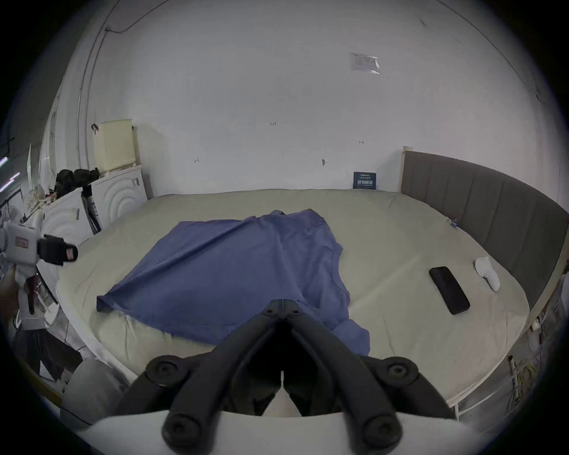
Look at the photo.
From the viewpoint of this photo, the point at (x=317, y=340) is 6.3 cm away.
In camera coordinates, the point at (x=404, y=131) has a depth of 89.4 cm.
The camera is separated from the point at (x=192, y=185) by 126.5 cm.
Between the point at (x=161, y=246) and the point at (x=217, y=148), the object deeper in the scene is the point at (x=217, y=148).
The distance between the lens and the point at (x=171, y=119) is 101.4 cm.
